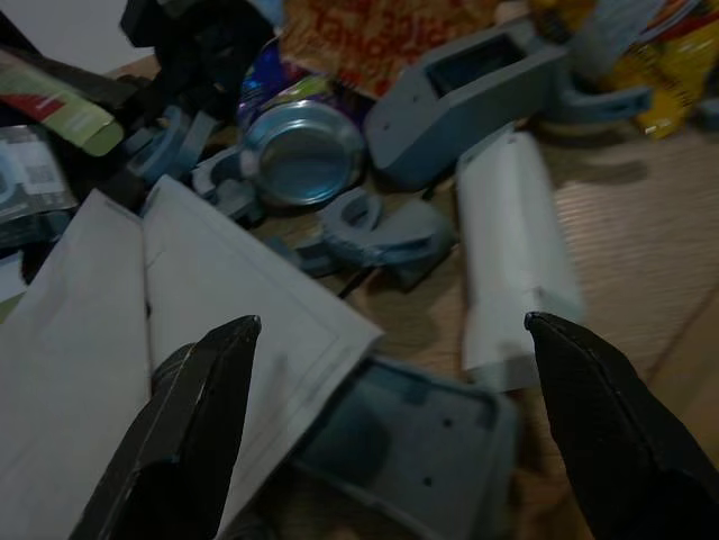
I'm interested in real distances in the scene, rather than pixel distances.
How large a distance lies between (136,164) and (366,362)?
0.210 metres

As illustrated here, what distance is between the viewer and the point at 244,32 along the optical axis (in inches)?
10.99

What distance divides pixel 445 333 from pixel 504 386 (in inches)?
1.63

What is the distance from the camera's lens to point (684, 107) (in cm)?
19.7

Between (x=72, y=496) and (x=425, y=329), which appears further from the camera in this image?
(x=425, y=329)

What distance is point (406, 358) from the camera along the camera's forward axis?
0.181 m

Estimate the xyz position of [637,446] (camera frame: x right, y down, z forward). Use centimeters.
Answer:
(4.0, 2.6, 6.6)

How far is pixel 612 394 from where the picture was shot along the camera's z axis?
0.244ft

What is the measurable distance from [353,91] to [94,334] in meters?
0.160

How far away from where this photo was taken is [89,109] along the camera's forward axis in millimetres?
272

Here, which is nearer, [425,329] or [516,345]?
[516,345]

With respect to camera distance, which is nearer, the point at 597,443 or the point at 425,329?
the point at 597,443

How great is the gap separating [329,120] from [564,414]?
0.535ft

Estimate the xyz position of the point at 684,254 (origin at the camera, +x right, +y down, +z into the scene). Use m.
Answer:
(0.115, -0.003, 0.161)

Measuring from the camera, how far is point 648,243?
0.167m

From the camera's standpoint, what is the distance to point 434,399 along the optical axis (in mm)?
138

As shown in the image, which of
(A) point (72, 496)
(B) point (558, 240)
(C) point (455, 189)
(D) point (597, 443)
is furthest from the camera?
(C) point (455, 189)

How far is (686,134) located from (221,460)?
21.9 cm

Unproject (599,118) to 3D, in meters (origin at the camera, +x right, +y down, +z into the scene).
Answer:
(0.103, -0.061, 0.195)

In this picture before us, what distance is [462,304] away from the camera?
185 millimetres

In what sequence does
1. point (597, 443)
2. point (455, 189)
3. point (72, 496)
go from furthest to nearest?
point (455, 189)
point (72, 496)
point (597, 443)

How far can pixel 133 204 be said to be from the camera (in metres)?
0.261

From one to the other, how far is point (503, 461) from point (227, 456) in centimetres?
8.0
